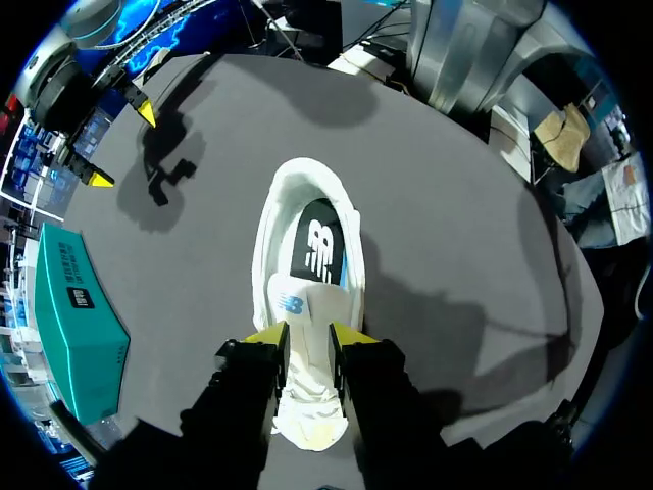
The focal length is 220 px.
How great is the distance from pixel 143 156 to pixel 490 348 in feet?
2.273

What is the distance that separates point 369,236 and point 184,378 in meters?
0.328

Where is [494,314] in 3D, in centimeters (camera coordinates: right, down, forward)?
(23.7, 9.5, 20.8)

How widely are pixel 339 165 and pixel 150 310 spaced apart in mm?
353

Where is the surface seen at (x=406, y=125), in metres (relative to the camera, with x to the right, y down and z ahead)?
(0.131, -0.178, 0.269)

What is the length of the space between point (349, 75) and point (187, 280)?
0.425m

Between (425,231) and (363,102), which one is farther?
(363,102)

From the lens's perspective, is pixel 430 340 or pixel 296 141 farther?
pixel 296 141

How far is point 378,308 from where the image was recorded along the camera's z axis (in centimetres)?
22.7

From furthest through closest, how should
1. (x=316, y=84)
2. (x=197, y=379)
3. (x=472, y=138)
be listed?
1. (x=316, y=84)
2. (x=472, y=138)
3. (x=197, y=379)

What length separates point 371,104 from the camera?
0.280 m

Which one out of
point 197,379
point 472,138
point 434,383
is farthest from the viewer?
point 472,138

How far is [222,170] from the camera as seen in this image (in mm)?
279

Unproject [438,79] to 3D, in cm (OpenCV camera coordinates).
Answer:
(33.2, -46.0, 39.9)

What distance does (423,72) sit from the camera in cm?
44.1

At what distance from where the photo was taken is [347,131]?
273 mm

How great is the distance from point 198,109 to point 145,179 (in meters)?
0.170

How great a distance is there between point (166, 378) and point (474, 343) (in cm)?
44.9

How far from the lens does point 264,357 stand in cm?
7.6

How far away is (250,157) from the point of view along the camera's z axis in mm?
278

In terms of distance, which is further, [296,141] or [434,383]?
[296,141]

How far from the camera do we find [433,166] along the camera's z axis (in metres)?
0.253

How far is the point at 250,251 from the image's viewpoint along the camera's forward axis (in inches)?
9.93
